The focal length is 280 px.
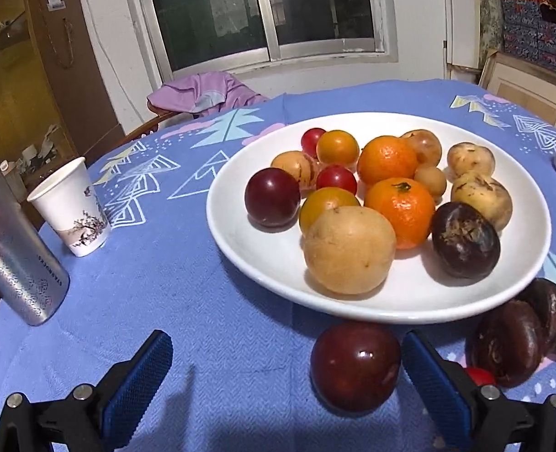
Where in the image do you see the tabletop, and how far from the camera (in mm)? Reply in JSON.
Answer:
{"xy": [208, 301], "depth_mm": 169}

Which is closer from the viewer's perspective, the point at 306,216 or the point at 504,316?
the point at 504,316

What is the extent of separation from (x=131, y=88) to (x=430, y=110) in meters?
1.277

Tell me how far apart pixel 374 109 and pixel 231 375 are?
1.286 ft

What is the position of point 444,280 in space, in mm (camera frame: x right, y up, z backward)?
(95, -29, -137)

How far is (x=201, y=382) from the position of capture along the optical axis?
127 mm

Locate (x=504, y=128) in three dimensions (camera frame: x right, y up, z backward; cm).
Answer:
(34.1, 16.2, -30.8)

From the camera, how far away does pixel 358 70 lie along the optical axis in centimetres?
115.5

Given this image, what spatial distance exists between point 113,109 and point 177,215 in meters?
1.260

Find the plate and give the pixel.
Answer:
(533, 210)

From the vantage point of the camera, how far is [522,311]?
82mm

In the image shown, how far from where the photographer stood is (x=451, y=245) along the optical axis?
124mm

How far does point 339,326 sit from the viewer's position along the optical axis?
108mm

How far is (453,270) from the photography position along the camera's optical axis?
0.408 feet

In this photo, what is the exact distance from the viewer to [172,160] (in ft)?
1.186

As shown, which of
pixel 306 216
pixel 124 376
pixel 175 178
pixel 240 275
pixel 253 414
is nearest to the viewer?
pixel 124 376

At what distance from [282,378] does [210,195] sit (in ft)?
0.429

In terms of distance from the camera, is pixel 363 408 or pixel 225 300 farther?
pixel 225 300

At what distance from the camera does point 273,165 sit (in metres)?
0.215
